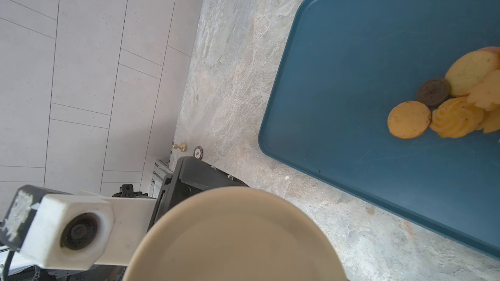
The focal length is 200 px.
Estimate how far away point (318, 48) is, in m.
0.345
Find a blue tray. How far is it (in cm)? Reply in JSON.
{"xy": [380, 34], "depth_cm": 28.5}
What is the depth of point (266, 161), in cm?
41.6
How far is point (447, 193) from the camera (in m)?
0.235
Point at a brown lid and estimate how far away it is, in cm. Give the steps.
Pixel: (236, 268)
Opposite edges: (130, 262), (339, 262)
Span in pixels = 339 - 130 = 209 px
Real span ~ 7.2 cm
Depth = focal length * real span / span in pixels = 200 * 7.2 / 209 = 6.9 cm
